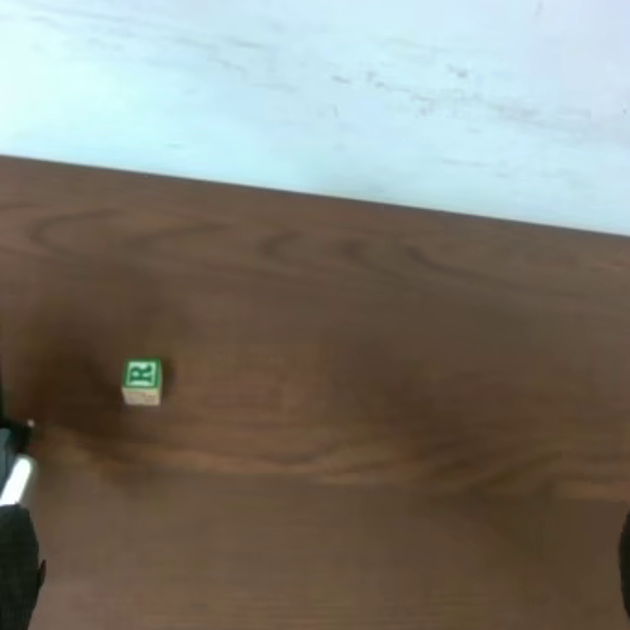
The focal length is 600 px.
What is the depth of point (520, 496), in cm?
54.5
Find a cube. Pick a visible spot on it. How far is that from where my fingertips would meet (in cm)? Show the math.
Where the fingertips would meet: pixel (318, 550), depth ≈ 9.5 cm
Cube: pixel (143, 370), depth ≈ 51.8 cm
Forward = object depth - fingertip depth = 51.8 - 9.5 = 42.3 cm
Right of the fingertips ≈ -15.2 cm
Down from the fingertips ≈ 0.0 cm
Total distance = sqrt(forward^2 + right^2 + down^2) = sqrt(42.3^2 + (-15.2)^2 + 0.0^2) = 44.9 cm
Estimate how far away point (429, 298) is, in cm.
65.6
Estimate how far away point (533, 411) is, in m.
0.599
